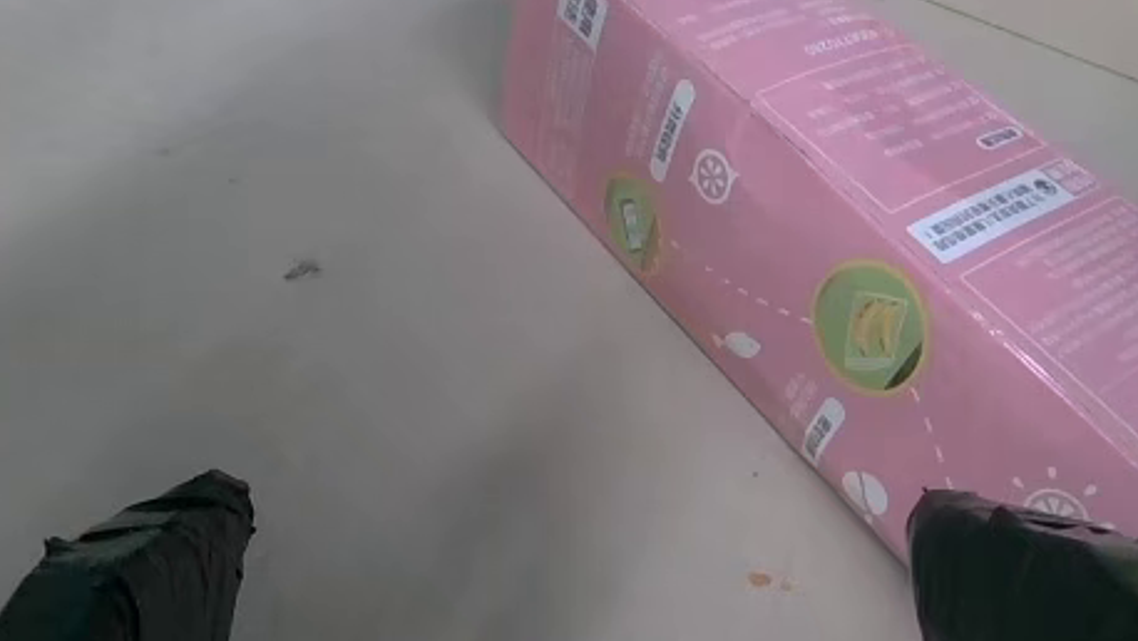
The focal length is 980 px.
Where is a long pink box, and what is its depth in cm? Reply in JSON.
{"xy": [937, 301], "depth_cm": 15.4}
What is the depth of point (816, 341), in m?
0.177
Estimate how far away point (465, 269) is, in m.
0.214
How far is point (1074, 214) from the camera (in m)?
0.167
